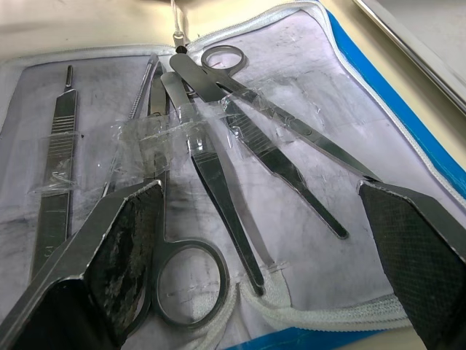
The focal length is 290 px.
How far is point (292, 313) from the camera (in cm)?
8.3
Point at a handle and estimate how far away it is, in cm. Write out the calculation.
Position in the image: (169, 249)
Endpoints: (190, 239), (190, 329)
Apparent size = 329 − 239 = 90 px
Real size ≈ 2.7 cm
Distance from the camera = focal length × real size ÷ apparent size = 290 × 2.7 ÷ 90 = 8.7 cm
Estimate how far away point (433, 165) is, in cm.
10.9
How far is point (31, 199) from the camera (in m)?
0.101
